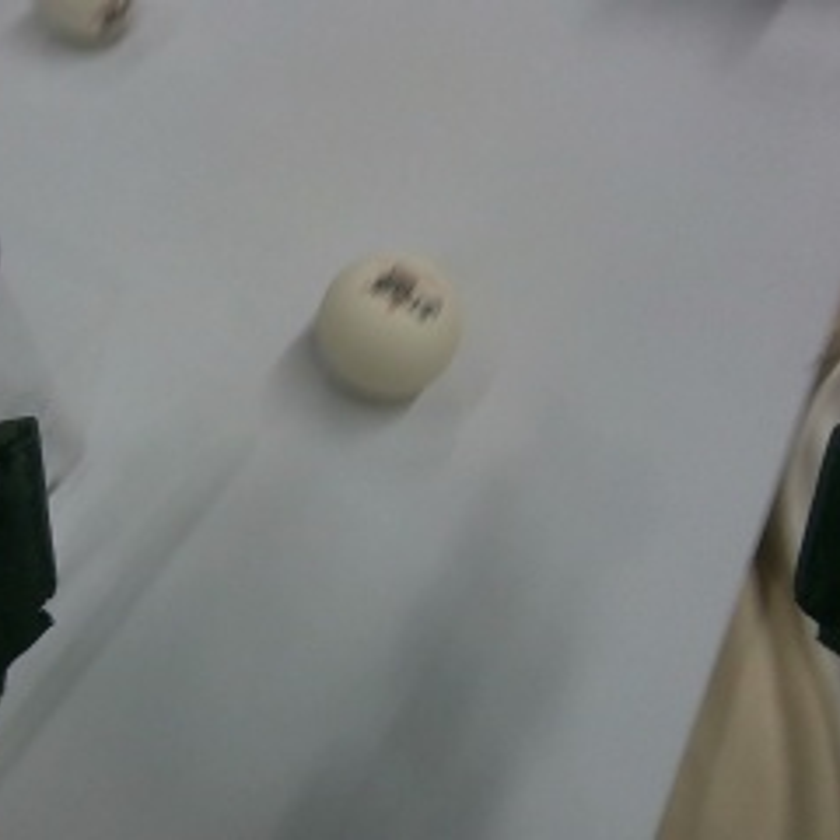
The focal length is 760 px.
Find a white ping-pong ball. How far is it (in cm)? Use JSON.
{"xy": [386, 327], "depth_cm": 19.6}
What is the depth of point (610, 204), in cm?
27.4
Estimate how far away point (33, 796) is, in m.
0.170
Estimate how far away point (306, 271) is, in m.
0.250
